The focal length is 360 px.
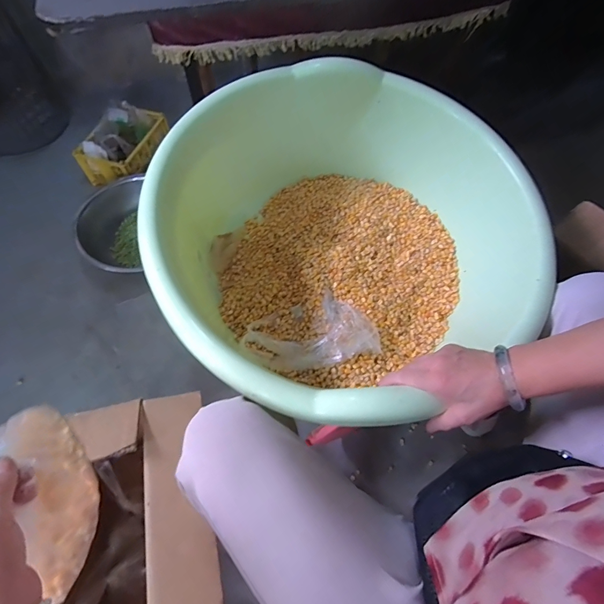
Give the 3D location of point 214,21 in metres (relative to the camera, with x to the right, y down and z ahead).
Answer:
(-0.145, -0.462, 0.587)

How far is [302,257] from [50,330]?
0.754 m

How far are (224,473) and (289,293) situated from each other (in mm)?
339

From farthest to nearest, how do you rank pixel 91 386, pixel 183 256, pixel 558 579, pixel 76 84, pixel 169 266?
pixel 76 84
pixel 91 386
pixel 183 256
pixel 169 266
pixel 558 579

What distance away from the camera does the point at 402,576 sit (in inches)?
12.90

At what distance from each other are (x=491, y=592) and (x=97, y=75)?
1751mm

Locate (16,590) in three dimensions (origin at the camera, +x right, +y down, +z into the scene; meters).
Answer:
(-0.183, 0.185, 0.228)

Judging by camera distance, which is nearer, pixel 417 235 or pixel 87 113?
pixel 417 235

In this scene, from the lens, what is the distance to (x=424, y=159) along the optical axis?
67.3cm

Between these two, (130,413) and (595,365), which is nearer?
(595,365)

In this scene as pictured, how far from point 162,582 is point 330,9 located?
981mm

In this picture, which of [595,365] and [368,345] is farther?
[368,345]

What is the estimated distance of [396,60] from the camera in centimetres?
75.5

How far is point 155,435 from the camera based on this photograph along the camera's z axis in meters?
0.521

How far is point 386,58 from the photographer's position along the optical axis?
0.757 meters

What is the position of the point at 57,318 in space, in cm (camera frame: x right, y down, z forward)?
(-66.7, 4.6, 97.2)

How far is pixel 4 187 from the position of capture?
1.167 meters

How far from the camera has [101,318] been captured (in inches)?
37.49

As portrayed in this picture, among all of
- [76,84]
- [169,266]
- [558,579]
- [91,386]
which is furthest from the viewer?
[76,84]

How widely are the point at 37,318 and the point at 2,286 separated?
0.604 feet

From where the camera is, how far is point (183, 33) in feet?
1.954

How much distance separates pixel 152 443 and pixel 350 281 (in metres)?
0.409

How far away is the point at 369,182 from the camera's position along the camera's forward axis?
749mm
